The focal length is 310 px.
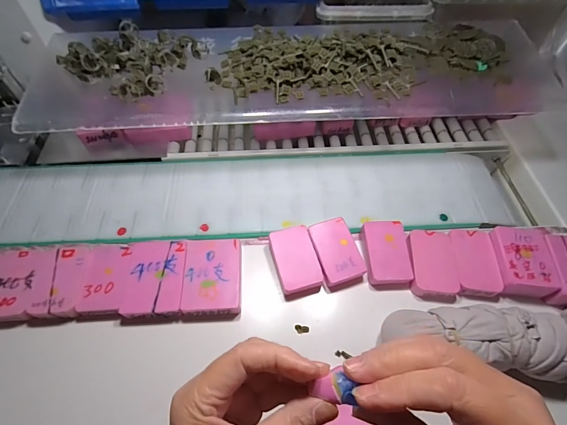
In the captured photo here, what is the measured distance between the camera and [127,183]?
0.396m

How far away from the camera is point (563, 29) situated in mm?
460

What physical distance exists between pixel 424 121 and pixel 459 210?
0.156m

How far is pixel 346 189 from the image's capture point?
0.396 m

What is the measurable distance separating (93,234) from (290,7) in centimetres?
50.1

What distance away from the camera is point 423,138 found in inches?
18.53

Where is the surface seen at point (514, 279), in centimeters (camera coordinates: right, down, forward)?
(23.2, 6.7, 31.8)

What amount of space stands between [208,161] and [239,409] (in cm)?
30.7

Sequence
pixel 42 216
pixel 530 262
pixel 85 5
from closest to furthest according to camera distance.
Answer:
pixel 530 262 < pixel 42 216 < pixel 85 5

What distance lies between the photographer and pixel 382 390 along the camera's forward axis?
159 millimetres

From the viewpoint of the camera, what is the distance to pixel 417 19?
432 millimetres

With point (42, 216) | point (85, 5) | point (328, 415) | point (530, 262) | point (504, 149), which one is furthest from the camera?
point (504, 149)

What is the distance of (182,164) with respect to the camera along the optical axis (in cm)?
41.6

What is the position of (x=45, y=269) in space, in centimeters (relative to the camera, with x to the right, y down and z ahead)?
(-24.8, 6.0, 31.9)

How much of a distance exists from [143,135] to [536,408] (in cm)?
47.7

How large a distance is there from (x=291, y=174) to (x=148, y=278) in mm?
213

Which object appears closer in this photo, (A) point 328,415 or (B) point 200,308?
(A) point 328,415

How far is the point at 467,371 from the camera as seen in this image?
0.158 metres

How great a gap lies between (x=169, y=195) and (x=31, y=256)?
158 mm

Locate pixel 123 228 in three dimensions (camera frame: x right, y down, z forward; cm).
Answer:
(-18.9, 1.9, 36.2)

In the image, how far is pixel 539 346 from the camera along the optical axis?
26.3 cm

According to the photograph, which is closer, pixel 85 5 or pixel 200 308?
pixel 200 308

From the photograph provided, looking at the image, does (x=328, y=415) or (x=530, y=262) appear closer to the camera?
(x=328, y=415)
